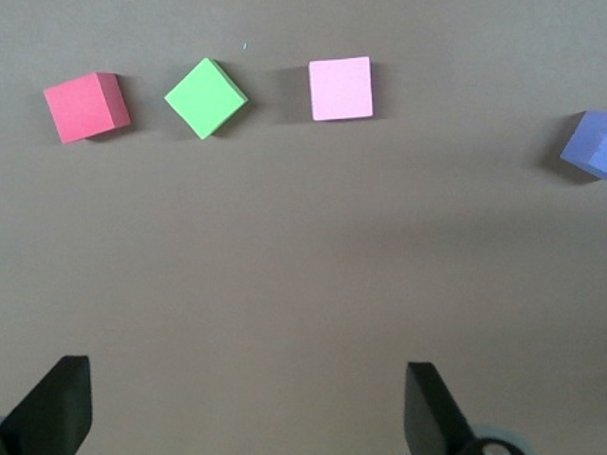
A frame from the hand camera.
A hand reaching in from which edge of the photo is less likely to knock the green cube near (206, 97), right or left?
right
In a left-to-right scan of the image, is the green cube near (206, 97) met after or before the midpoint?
before
